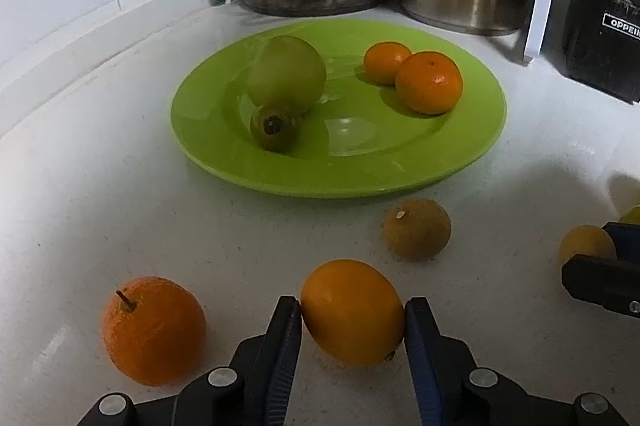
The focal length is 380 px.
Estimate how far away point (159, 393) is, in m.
0.120
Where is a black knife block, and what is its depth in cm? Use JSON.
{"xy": [606, 15], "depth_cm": 24.2}
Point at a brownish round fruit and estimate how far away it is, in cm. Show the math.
Pixel: (416, 225)
Opposite edges: (382, 229), (451, 229)
Size in pixels = 451 - 382 = 69 px
True size: about 2.9 cm
Distance from the camera = focal length * true size / size in pixels = 380 * 2.9 / 69 = 16.0 cm
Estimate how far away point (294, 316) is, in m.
0.110
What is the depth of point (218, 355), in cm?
13.4
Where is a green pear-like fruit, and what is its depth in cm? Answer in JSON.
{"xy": [286, 73], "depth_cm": 20.0}
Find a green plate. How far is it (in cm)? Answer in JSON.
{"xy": [361, 145], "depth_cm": 21.1}
